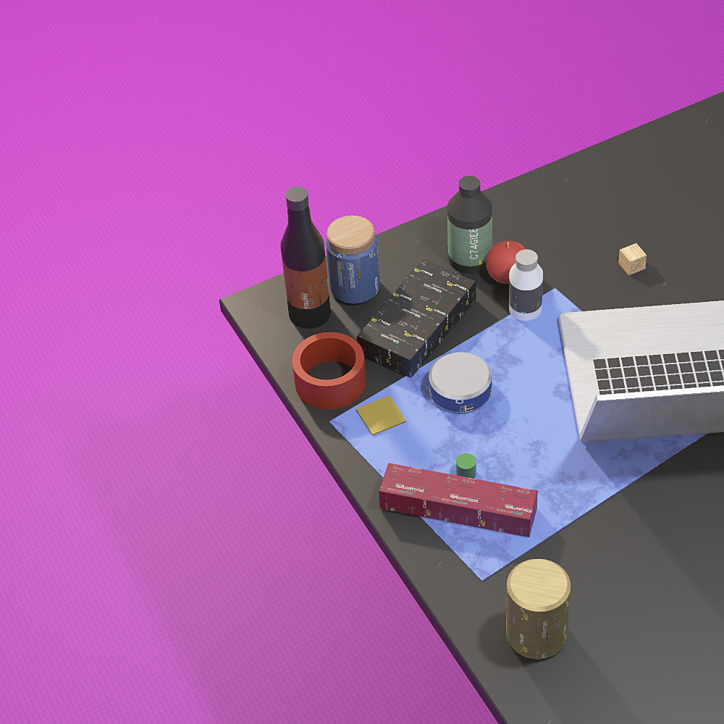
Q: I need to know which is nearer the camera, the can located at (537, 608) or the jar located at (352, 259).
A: the can
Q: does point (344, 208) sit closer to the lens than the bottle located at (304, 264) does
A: no
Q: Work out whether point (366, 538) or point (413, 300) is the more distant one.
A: point (366, 538)
